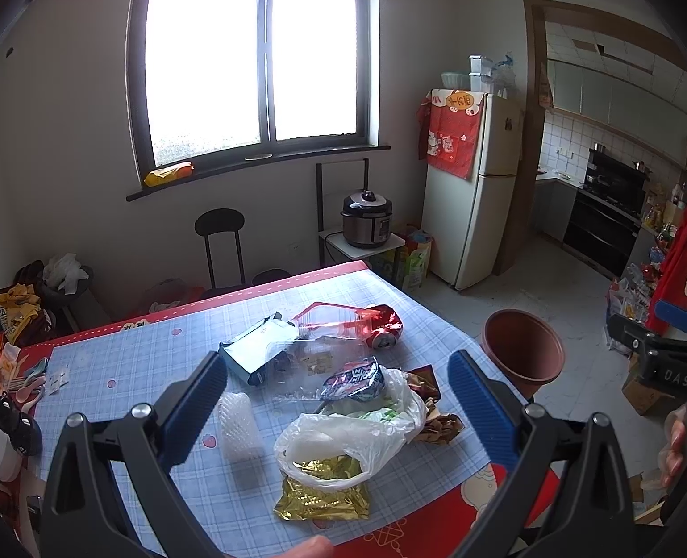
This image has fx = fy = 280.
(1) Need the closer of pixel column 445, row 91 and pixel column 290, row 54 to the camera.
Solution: pixel column 290, row 54
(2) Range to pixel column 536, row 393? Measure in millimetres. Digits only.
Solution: 1142
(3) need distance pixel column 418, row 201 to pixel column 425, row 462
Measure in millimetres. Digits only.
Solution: 1962
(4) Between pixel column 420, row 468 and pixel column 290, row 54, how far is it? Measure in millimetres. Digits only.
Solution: 1824
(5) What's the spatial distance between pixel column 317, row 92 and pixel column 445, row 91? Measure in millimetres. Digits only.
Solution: 805
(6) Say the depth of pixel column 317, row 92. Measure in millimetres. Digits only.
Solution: 1388
